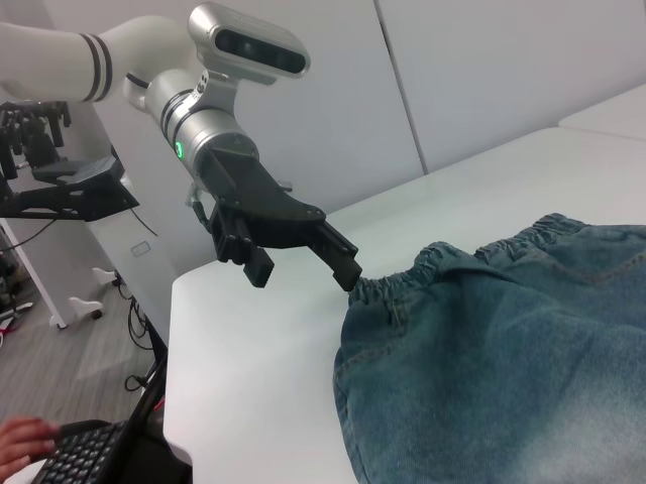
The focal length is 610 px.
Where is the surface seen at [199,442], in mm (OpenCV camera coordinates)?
(-98, 149, 462)

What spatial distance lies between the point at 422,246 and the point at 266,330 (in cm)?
18.9

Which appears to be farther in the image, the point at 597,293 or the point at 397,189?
the point at 397,189

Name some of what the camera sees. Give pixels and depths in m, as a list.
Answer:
- gathered waistband (453, 265): 0.515 m
- keyboard (92, 458): 0.627 m

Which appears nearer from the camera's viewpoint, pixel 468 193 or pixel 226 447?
pixel 226 447

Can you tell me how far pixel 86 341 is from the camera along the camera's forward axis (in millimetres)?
3032

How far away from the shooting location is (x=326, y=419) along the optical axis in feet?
1.410

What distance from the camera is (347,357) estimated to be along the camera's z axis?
47.9 centimetres

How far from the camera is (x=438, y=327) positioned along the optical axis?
18.79 inches

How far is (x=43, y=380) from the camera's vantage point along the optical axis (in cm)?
278.1

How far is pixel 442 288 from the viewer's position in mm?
514

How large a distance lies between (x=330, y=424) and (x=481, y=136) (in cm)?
58.5

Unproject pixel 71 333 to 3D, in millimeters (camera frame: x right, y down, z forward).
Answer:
(-1355, 472, 3232)

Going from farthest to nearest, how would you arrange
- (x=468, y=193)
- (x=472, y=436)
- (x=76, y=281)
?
1. (x=76, y=281)
2. (x=468, y=193)
3. (x=472, y=436)

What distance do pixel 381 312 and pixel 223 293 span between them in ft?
0.922

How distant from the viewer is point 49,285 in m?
3.293

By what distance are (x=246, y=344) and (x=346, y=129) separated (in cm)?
37.7

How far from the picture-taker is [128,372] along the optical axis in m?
2.507
